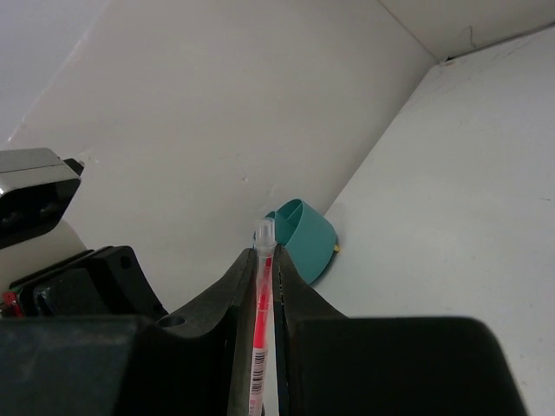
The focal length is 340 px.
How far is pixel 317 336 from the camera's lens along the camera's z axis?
3.2 cm

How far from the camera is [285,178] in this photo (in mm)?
712

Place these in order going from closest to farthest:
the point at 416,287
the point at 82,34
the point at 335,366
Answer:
the point at 335,366 < the point at 416,287 < the point at 82,34

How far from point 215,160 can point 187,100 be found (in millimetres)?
123

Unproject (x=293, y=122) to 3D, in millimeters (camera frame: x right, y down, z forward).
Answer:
(29, -178, 697)

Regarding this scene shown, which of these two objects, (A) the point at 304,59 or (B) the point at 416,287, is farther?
(A) the point at 304,59

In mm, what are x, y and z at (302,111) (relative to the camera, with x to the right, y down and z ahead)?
(47, -201, 696)

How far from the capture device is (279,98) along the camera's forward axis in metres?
0.682

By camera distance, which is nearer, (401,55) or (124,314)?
(124,314)

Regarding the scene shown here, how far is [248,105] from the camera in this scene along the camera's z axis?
0.672m

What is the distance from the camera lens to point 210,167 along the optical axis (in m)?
0.676

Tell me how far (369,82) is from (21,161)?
689 millimetres

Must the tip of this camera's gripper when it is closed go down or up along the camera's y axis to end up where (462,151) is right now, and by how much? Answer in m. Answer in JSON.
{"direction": "up", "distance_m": 0.102}

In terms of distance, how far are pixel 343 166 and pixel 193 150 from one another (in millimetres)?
313

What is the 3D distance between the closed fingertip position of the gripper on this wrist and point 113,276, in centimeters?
9.2

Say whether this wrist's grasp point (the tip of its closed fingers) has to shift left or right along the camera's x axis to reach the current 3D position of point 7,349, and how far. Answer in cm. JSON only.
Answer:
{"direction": "left", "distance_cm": 2.0}

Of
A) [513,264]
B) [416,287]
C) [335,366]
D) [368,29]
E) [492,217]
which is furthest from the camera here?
[368,29]

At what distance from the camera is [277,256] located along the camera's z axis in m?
0.127

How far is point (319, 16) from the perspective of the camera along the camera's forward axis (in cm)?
67.2

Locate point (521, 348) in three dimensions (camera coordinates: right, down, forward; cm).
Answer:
(19.6, 11.2, 27.3)

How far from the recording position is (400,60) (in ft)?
2.370

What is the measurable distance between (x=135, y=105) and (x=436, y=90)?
1.840ft

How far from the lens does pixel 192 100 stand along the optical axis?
2.127 feet

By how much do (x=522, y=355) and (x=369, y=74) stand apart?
598 mm

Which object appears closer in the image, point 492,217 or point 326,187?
point 492,217

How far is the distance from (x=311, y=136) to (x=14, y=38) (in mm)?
551

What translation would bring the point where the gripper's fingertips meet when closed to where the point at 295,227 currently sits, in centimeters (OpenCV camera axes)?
(3.2, 1.0, 43.5)
